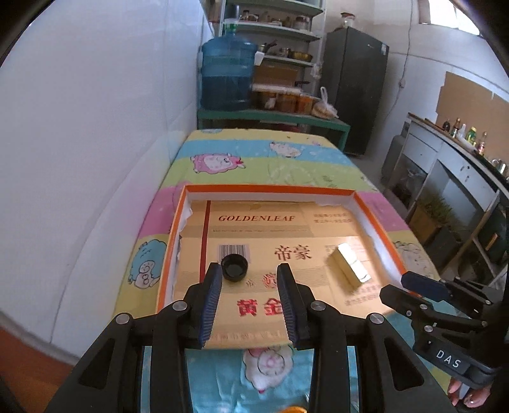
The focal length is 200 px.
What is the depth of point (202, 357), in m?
0.15
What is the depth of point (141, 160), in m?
0.27
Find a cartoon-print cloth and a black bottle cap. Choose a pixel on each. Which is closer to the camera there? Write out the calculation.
Cartoon-print cloth: at (212, 155), depth: about 46.1 cm
Black bottle cap: at (234, 264), depth: about 21.7 cm
Comparison: 21.7 < 46.1
Closer: black bottle cap
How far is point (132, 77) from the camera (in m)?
0.19
